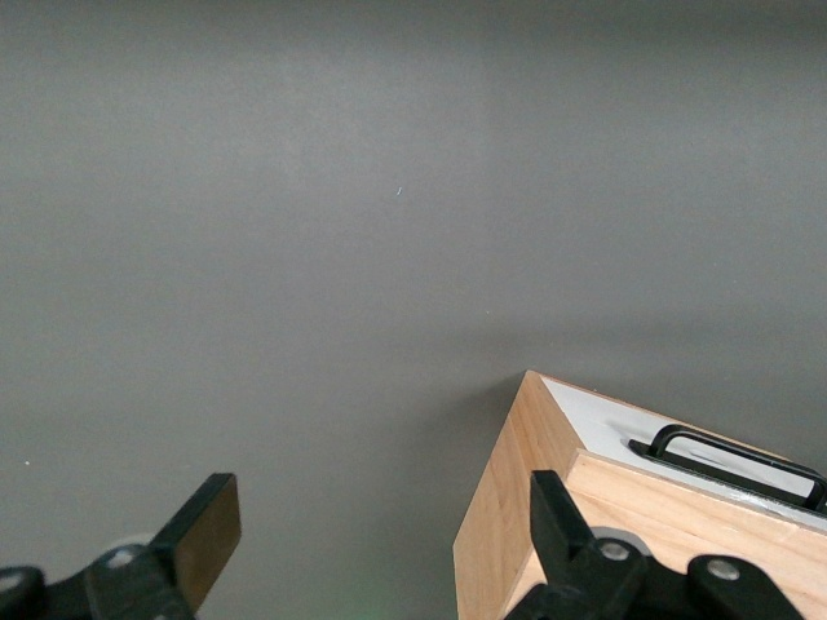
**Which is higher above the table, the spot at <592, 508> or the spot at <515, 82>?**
the spot at <592, 508>

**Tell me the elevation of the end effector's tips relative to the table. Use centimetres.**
42 centimetres

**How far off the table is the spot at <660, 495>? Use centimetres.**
21 centimetres

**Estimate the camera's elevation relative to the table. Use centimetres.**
57 centimetres

